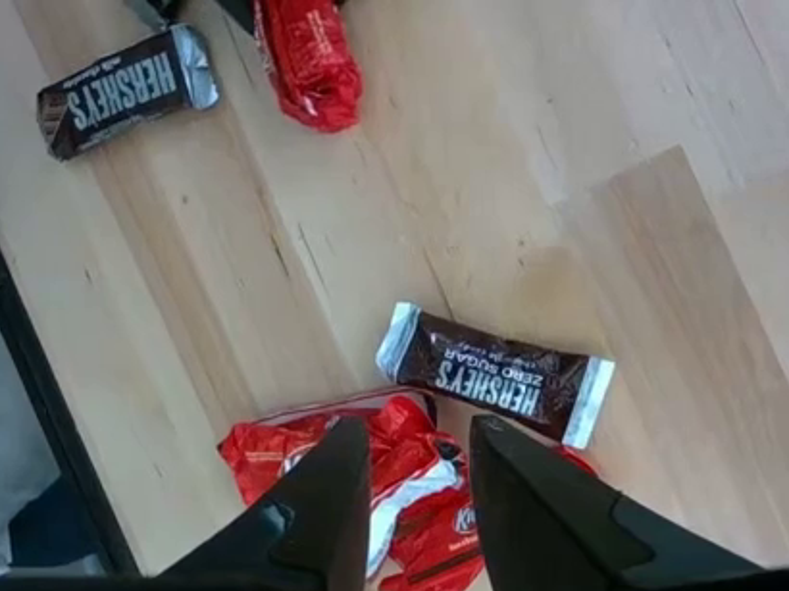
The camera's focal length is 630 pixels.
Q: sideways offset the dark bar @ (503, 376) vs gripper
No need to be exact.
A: That's 3 cm right.
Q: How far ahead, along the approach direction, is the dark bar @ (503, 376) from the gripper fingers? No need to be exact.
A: 9 cm ahead.
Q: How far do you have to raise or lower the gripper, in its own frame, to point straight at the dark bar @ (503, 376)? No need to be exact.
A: It's 3 cm down in the gripper's frame.
